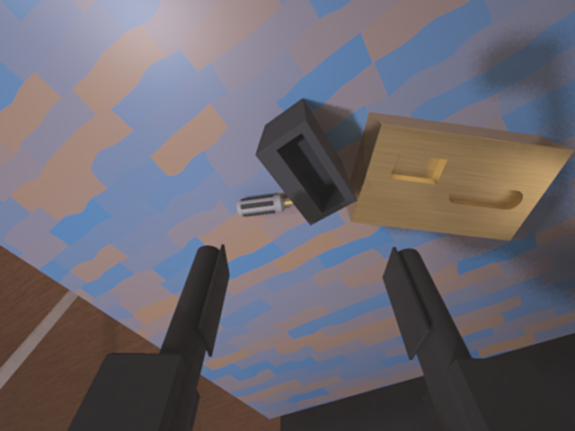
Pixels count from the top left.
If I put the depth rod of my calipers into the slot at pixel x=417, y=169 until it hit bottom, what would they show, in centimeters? 1.0 centimeters
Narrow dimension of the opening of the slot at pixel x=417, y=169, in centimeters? 2.2 centimeters
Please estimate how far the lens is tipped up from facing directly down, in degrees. 33°
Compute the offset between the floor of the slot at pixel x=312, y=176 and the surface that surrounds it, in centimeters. 2.7 centimeters
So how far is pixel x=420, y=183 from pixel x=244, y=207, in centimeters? 16.1 centimeters
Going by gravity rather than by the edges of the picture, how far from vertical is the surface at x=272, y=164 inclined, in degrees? 90°
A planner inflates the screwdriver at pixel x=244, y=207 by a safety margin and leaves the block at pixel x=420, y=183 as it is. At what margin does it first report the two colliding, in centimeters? 3.0 centimeters
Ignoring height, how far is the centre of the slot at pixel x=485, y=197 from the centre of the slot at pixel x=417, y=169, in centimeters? 7.0 centimeters
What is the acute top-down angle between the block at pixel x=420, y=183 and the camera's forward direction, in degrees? 84°
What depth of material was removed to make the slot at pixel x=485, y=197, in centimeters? 0.7 centimeters
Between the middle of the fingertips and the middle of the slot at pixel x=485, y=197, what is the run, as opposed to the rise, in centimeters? 16.3 centimeters
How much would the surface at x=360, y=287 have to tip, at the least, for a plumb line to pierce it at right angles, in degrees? 0°
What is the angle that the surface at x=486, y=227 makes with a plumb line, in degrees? 90°
